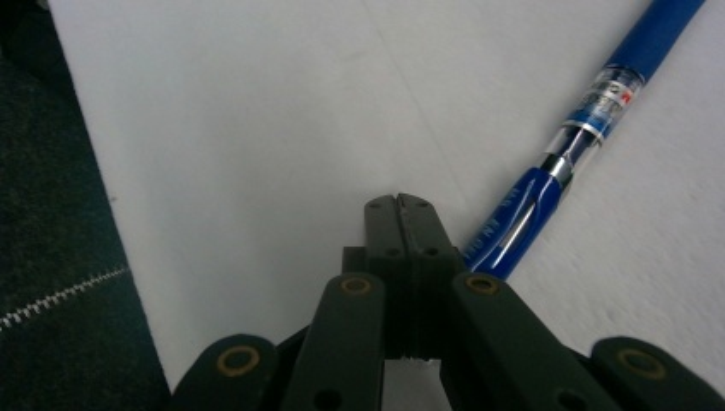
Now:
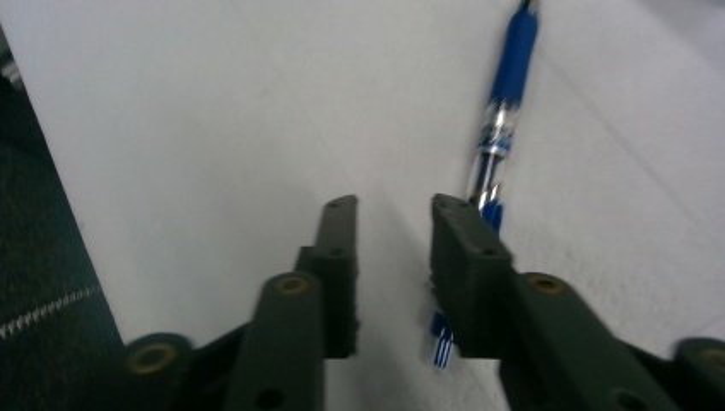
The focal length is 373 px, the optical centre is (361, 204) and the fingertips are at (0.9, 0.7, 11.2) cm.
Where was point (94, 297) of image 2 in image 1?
[123, 281]
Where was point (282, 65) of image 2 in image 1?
[384, 22]
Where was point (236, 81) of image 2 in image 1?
[321, 36]
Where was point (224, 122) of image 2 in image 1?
[301, 89]
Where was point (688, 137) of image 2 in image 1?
out of view
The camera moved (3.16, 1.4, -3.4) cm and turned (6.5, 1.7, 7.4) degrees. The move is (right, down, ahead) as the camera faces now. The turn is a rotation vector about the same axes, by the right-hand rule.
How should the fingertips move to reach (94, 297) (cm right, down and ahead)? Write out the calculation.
Same point in image 1: (123, 281)
Lens distortion: small
Corrected for the turn = (123, 281) rotated by (-6.5, -1.7, -7.4) degrees = (114, 361)
Shift in y = 361 - 297 = 64 px
Pixels from centre = 361 - 204 = 157 px
Depth = (focal length * move down - pixels from centre * move ahead) / shift = (373 * 1.4 - 157 * (-3.4)) / 64 = (522.2 - (-533.8)) / 64 = 1056 / 64 = 16.5 cm
Right of the camera = (x - centre x) * depth / focal length = (94 - 361) * 16.5 / 373 = -11.8 cm
Down from the camera = (y - centre y) * depth / focal length = (297 - 204) * 16.5 / 373 = 4.1 cm
From the fingertips = (right, down, depth) - fingertips = (-11.8, 4.1, 16.5) - (0.9, 0.7, 11.2) = (-12.7, 3.4, 5.3) cm
Between the fingers? no
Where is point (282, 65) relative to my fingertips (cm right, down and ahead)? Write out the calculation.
Same point in image 1: (384, 22)
Lens distortion: small
Corrected for the turn = (384, 22) rotated by (-6.5, -1.7, -7.4) degrees = (352, 71)
Shift in x = 352 - 282 = 70 px
Pixels from centre = 352 - 361 = -9 px
Depth = (focal length * move right - pixels from centre * move ahead) / shift = (373 * 3.16 - (-9) * (-3.4)) / 70 = (1178.68 - 30.6) / 70 = 1148.08 / 70 = 16.4 cm
Right of the camera = (x - centre x) * depth / focal length = (282 - 361) * 16.4 / 373 = -3.5 cm
Down from the camera = (y - centre y) * depth / focal length = (65 - 204) * 16.4 / 373 = -6.1 cm
From the fingertips = (right, down, depth) - fingertips = (-3.5, -6.1, 16.4) - (0.9, 0.7, 11.2) = (-4.4, -6.8, 5.2) cm
Between the fingers? no
